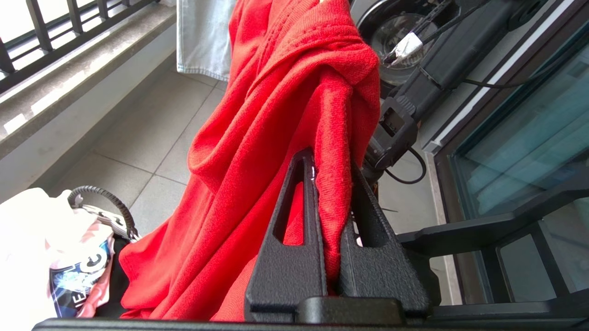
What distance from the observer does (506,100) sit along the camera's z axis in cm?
132.1

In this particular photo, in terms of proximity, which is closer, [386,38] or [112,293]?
[112,293]

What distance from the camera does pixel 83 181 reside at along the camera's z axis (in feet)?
3.227

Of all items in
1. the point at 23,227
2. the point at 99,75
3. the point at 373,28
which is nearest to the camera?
the point at 23,227

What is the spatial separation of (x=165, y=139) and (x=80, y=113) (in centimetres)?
30.6

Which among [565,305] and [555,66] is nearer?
[565,305]

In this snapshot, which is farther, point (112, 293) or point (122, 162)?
point (122, 162)

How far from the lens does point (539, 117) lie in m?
1.256

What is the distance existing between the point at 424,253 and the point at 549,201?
0.391ft

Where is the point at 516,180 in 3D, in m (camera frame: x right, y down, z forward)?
(0.953, 0.045, 1.271)

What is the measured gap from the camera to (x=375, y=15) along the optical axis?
131.1 centimetres

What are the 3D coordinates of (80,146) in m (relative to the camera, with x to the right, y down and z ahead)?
(-0.727, -0.078, 1.004)

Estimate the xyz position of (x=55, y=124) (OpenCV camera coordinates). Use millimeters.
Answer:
(-689, -130, 852)

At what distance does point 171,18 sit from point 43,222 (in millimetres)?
1077

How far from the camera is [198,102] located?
139.2 cm

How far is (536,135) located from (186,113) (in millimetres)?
1513

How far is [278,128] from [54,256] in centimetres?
61.2

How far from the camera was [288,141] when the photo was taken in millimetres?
132

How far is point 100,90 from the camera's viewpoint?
39.34 inches

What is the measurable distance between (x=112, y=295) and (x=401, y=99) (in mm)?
599

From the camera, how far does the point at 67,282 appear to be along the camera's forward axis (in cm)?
50.9

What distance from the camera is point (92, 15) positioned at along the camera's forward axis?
100.1cm

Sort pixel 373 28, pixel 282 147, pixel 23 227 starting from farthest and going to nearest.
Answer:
pixel 373 28
pixel 23 227
pixel 282 147
